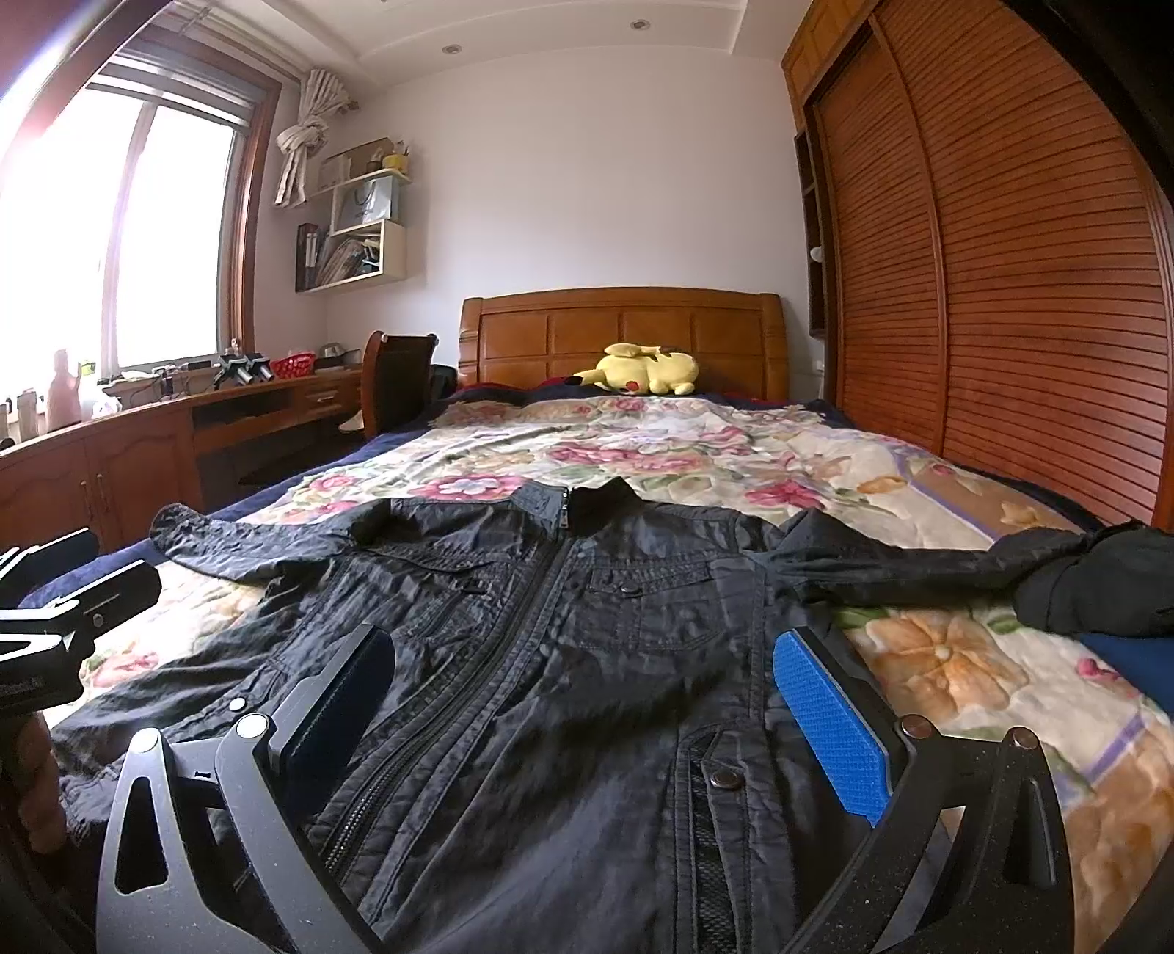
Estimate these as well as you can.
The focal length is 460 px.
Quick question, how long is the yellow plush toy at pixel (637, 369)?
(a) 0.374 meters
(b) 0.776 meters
a

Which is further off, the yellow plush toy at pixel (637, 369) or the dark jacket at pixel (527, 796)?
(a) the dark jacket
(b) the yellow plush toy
b

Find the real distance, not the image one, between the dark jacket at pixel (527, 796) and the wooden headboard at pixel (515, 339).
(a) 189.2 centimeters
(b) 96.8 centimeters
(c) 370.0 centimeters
a

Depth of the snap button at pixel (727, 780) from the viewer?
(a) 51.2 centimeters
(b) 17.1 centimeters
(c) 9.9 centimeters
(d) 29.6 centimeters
b

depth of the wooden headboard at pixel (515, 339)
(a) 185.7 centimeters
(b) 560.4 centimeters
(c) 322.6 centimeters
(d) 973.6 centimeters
a

